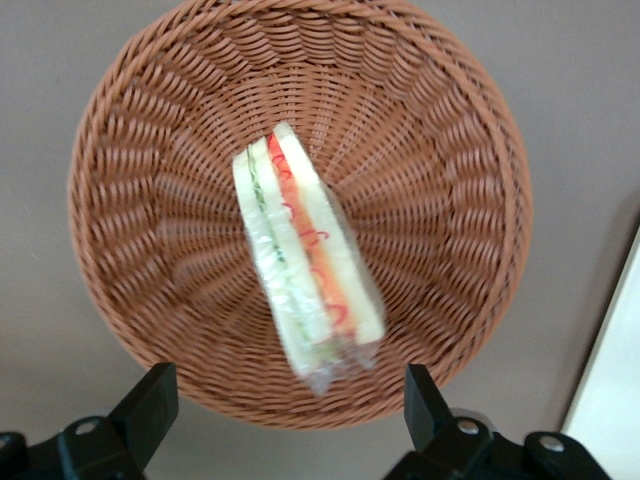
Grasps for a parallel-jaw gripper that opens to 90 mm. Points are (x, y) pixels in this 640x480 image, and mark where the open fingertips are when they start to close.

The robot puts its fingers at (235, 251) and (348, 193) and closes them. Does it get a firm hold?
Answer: Yes

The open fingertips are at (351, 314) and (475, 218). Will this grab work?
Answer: No

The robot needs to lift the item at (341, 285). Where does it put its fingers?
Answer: [[254, 327], [398, 264]]

